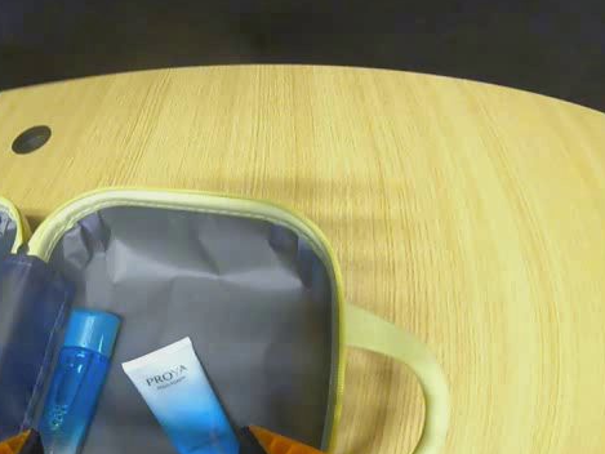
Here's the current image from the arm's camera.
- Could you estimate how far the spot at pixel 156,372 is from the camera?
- I'd say 26.0 cm.
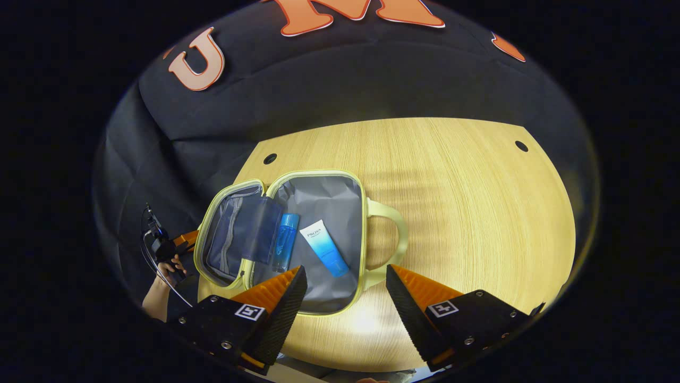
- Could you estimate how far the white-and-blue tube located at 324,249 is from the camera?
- I'd say 30.8 cm.
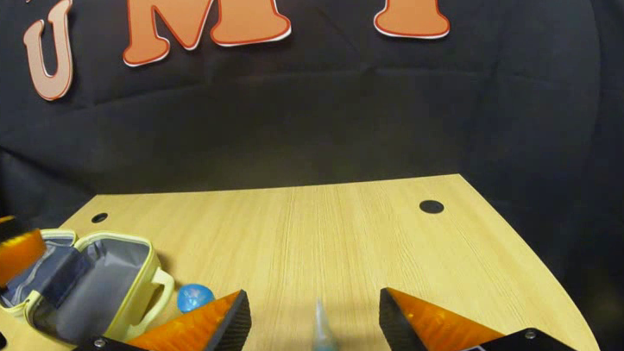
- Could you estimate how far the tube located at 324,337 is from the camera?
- I'd say 29.5 cm.
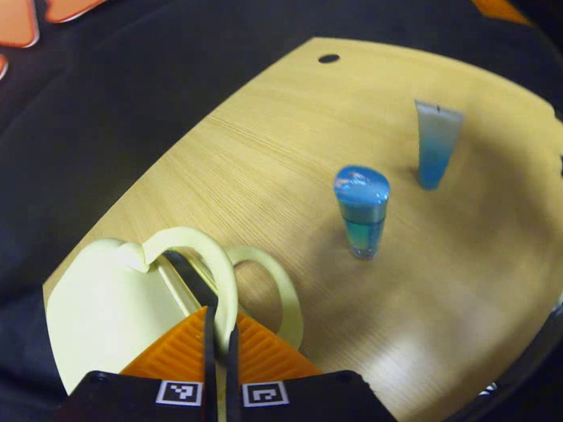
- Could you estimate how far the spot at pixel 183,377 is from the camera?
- I'd say 6.5 cm.
